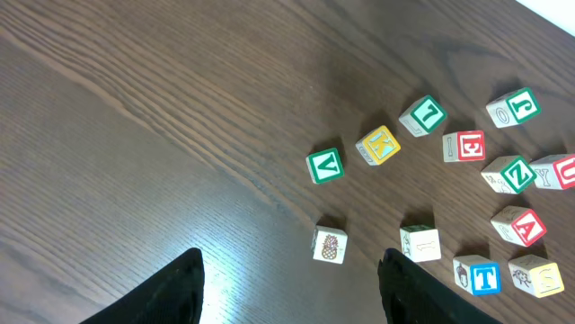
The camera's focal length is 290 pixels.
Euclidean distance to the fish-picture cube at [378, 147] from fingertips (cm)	22.7
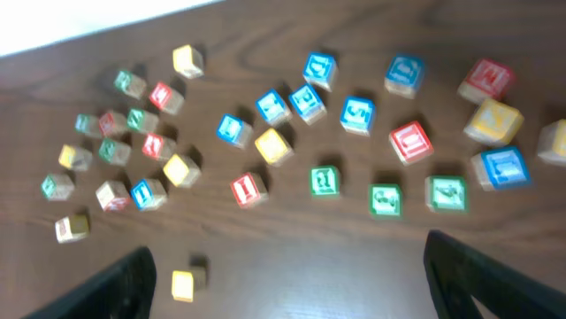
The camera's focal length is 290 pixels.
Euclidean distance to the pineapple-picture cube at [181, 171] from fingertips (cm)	31.7
